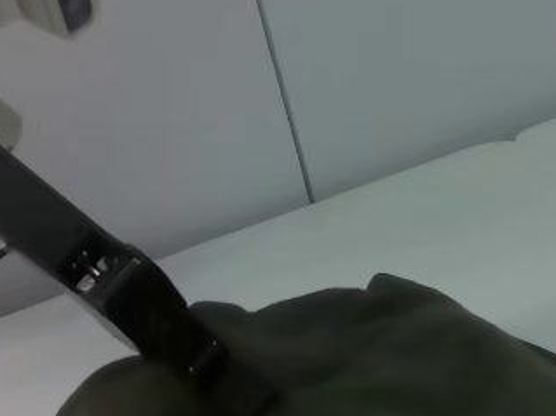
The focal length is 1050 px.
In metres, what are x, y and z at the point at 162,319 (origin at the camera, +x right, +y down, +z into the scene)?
(-0.048, 0.047, 0.453)

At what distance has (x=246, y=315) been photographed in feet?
1.898

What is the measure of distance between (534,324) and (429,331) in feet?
0.170

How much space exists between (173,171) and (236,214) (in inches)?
2.25

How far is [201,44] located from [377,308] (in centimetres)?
29.0

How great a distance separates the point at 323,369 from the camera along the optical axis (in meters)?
0.491

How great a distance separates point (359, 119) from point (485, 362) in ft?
1.206

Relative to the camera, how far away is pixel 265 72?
0.767m

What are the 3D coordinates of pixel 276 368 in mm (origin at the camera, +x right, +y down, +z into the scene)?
(-1, 75, 499)

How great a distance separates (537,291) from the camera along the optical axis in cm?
53.5

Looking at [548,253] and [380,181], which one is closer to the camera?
[548,253]

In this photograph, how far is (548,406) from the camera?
1.360 feet

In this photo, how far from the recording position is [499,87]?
829 mm

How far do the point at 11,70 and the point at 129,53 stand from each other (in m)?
0.076

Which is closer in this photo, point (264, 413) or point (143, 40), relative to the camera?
point (264, 413)

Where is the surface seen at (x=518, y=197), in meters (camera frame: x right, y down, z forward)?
(0.156, -0.007, 0.676)

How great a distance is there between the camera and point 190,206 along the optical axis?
0.774 meters

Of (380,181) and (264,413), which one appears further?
(380,181)

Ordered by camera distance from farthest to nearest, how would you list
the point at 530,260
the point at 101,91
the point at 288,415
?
the point at 101,91 > the point at 530,260 > the point at 288,415

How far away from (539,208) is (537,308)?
5.70 inches

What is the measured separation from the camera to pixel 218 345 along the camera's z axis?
463mm

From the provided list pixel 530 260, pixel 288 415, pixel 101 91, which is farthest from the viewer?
pixel 101 91

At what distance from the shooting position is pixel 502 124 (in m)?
0.836
